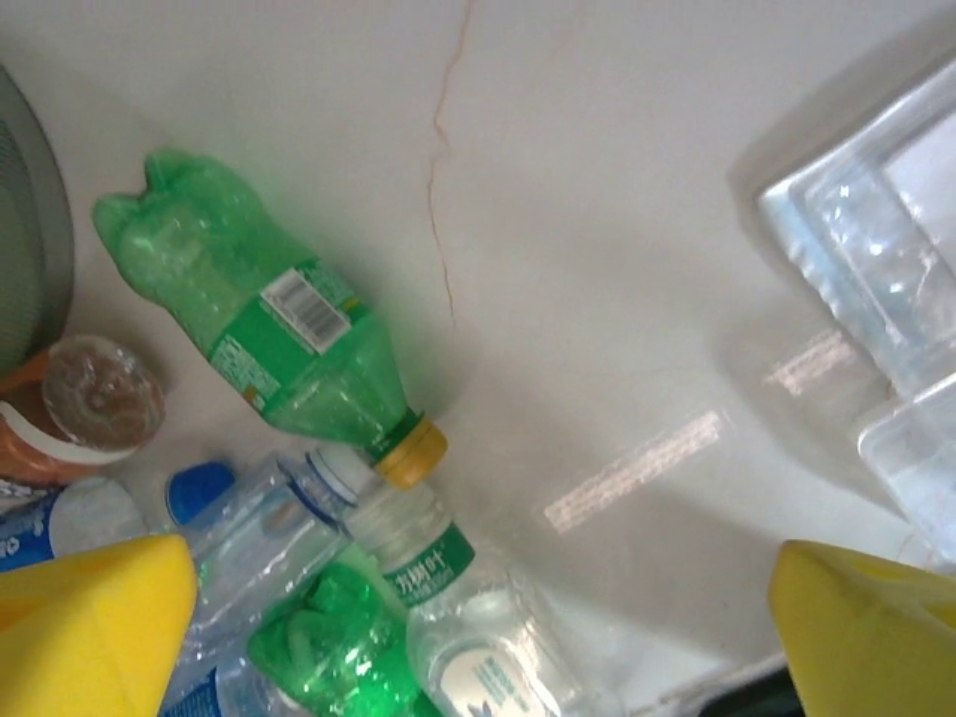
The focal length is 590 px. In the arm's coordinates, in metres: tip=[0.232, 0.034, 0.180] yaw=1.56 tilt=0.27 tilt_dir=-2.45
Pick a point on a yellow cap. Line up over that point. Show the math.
Yellow cap: pixel (414, 453)
Going straight down, the gripper lands at: (550, 336)
Error right in the picture ≈ -0.051 m
Error up in the picture ≈ -0.042 m
Picture right, in the arm's axes = (cos(yaw), sin(yaw)) = (cos(1.56), sin(1.56)) = (0.011, 1.000)
Picture up, in the arm's axes = (-sin(yaw), cos(yaw)) = (-1.000, 0.011)
Move = error right · picture right + error up · picture up = -0.051 · (0.011, 1.000) + (-0.042) · (-1.000, 0.011) = (0.041, -0.051) m
Goal = tip + move = (0.232, 0.034) + (0.041, -0.051) = (0.273, -0.017) m
Length of the move = √(0.041² + (-0.051)²) = 0.065 m
Lined up before moving (within 0.02 m)? 0.065 ≥ 0.02, so no
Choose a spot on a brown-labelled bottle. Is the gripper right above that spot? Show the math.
Brown-labelled bottle: pixel (75, 413)
Going straight down, the gripper lands at: (550, 336)
Error right in the picture ≈ -0.195 m
Error up in the picture ≈ -0.029 m
Picture right, in the arm's axes = (cos(yaw), sin(yaw)) = (cos(1.56), sin(1.56)) = (0.011, 1.000)
Picture up, in the arm's axes = (-sin(yaw), cos(yaw)) = (-1.000, 0.011)
Move = error right · picture right + error up · picture up = -0.195 · (0.011, 1.000) + (-0.029) · (-1.000, 0.011) = (0.027, -0.195) m
Goal = tip + move = (0.232, 0.034) + (0.027, -0.195) = (0.259, -0.161) m
Length of the move = √(0.027² + (-0.195)²) = 0.197 m
Lined up (within 0.02 m)? 0.197 ≥ 0.02, so no
